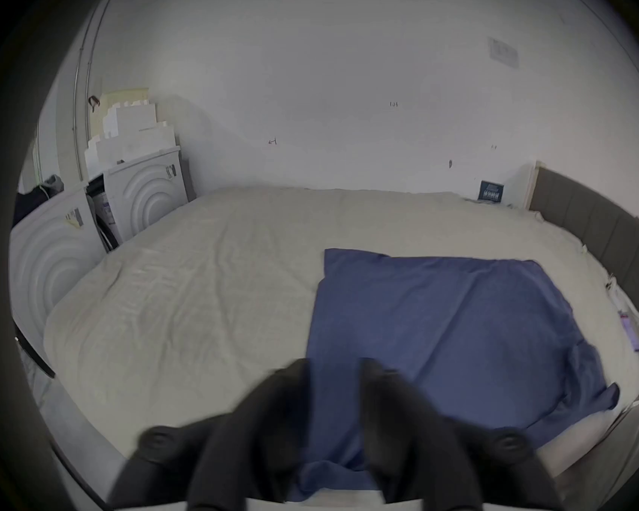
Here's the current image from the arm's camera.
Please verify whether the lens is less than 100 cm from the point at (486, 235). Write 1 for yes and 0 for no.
1
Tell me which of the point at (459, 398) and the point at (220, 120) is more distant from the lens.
point at (220, 120)
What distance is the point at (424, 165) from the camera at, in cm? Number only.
99.0
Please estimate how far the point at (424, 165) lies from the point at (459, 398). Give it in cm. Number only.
110.8
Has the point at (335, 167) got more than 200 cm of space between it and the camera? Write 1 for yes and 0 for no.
0
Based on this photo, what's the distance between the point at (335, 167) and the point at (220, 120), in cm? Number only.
75.1
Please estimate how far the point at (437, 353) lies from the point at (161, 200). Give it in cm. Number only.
134.3
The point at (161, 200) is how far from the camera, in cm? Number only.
95.7
